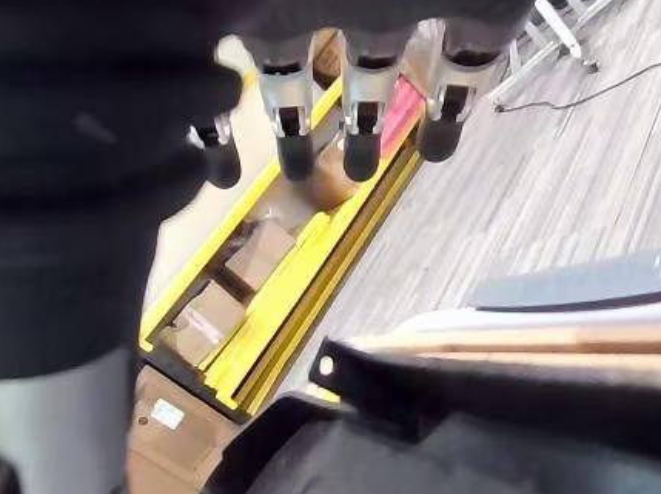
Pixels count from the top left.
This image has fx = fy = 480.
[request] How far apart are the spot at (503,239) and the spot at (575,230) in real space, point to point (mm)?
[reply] 226 millimeters.
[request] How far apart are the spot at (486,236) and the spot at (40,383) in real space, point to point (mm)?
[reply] 1466 millimeters.
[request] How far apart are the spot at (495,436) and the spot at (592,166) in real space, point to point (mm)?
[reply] 1277 millimeters.
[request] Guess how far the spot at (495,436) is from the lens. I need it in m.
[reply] 0.175 meters.
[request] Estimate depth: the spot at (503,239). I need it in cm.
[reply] 136.1 centimeters.
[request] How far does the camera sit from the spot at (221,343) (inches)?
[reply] 69.5 inches.
